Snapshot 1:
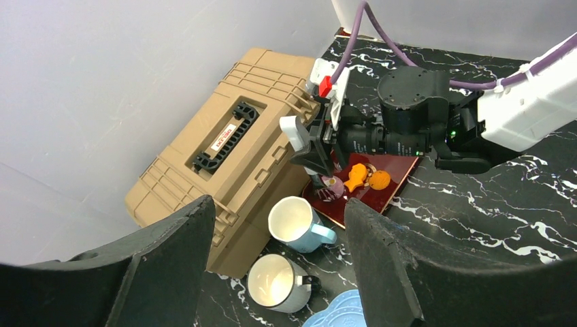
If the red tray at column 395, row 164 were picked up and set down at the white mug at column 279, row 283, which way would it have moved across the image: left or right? Left.
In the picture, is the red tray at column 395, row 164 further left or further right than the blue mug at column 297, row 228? Right.
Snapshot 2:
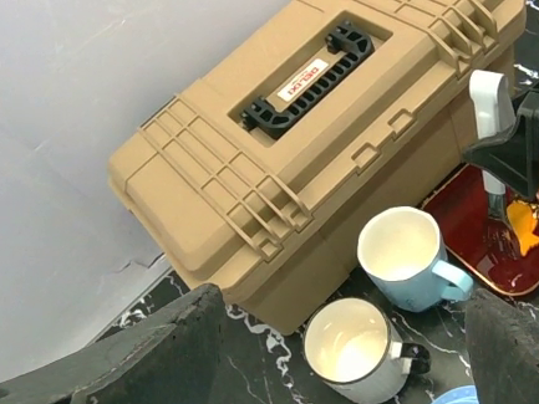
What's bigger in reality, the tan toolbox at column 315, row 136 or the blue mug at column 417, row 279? The tan toolbox.
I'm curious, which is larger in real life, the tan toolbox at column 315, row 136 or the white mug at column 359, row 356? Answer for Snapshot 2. The tan toolbox.
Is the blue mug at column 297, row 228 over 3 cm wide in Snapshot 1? Yep.
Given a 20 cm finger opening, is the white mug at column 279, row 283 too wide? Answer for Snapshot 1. Nope.
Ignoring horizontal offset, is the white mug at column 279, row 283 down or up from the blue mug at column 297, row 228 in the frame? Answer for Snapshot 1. Down.
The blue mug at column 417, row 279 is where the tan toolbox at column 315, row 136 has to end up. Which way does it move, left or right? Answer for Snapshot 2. Right.
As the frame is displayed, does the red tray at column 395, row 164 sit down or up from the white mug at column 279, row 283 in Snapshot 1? Up.
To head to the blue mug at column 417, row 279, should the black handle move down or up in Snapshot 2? Up.
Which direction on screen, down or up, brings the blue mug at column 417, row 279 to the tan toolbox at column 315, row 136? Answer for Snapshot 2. Up.
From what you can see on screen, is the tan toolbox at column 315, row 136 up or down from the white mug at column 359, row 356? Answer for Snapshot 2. Up.
